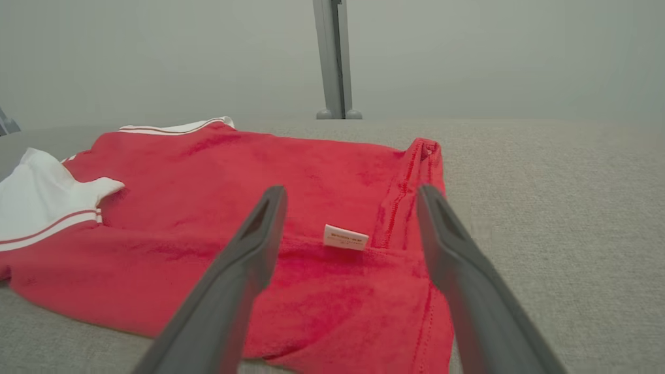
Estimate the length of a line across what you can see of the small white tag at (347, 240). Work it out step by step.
Physical size: about 2.7 cm
Edges: (324, 234), (365, 245)
Apparent size = sqrt((365 - 324)^2 + (245 - 234)^2) = 42 px
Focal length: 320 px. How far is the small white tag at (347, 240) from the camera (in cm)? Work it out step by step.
Depth = focal length * physical size / apparent size = 320 * 2.7 / 42 = 20.6 cm
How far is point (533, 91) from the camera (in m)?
0.683
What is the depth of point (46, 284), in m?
0.216
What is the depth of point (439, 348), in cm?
16.1
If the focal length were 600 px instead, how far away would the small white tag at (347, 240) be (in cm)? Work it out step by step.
Depth = focal length * physical size / apparent size = 600 * 2.7 / 42 = 38.6 cm
